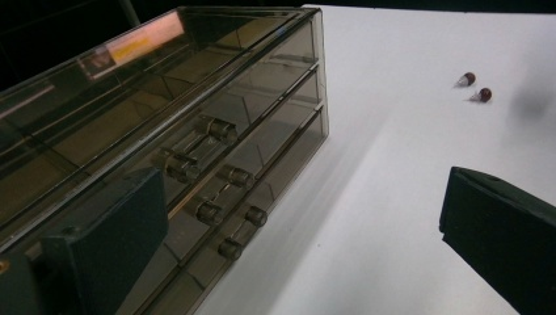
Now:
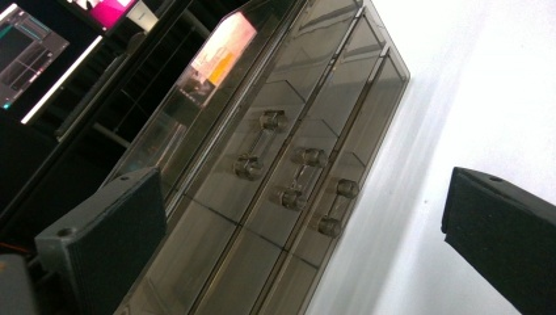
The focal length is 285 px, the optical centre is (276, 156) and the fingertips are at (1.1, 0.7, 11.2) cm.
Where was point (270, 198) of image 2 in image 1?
[186, 207]
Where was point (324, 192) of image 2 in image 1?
[235, 215]
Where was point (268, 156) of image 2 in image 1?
[205, 163]
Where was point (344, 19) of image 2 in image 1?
[301, 66]
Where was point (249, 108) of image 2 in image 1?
[203, 110]
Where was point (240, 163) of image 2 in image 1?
[178, 161]
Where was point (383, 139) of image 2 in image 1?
[294, 181]
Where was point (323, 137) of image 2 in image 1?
[252, 161]
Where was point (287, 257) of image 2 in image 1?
[180, 272]
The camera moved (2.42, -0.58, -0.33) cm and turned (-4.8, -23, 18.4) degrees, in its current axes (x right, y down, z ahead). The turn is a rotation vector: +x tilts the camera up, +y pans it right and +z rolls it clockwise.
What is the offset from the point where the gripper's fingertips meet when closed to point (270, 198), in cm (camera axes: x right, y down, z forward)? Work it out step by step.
Same point in image 1: (186, 207)
Lens distortion: small
With the camera's turn undone = (186, 207) rotated by (4.8, 23, -18.4) degrees = (318, 188)
Shift in x = 318 − 270 = 48 px
Pixels from centre = 318 − 276 = 42 px
Depth = (focal length × move right − pixels from centre × move ahead) / shift = (285 × 2.42 − 42 × (-0.33)) / 48 = (689.7 − (-13.86)) / 48 = 703.56 / 48 = 14.7 cm
Right of the camera = (x − centre x) × depth / focal length = (270 − 276) × 14.7 / 285 = -0.3 cm
Down from the camera = (y − centre y) × depth / focal length = (198 − 156) × 14.7 / 285 = 2.2 cm
Offset = (right, down, depth) − fingertips = (-0.3, 2.2, 14.7) − (1.1, 0.7, 11.2) = (-1.4, 1.5, 3.5) cm
Between the fingers? no
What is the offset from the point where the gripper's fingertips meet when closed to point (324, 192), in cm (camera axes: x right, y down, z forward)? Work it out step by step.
Same point in image 1: (235, 215)
Lens distortion: small
With the camera's turn undone = (235, 215) rotated by (4.8, 23, -18.4) degrees = (367, 184)
Shift in x = 367 − 324 = 43 px
Pixels from centre = 367 − 276 = 91 px
Depth = (focal length × move right − pixels from centre × move ahead) / shift = (285 × 2.42 − 91 × (-0.33)) / 43 = (689.7 − (-30.03)) / 43 = 719.73 / 43 = 16.7 cm
Right of the camera = (x − centre x) × depth / focal length = (324 − 276) × 16.7 / 285 = 2.8 cm
Down from the camera = (y − centre y) × depth / focal length = (192 − 156) × 16.7 / 285 = 2.1 cm
Offset = (right, down, depth) − fingertips = (2.8, 2.1, 16.7) − (1.1, 0.7, 11.2) = (1.7, 1.4, 5.5) cm
Between the fingers? no
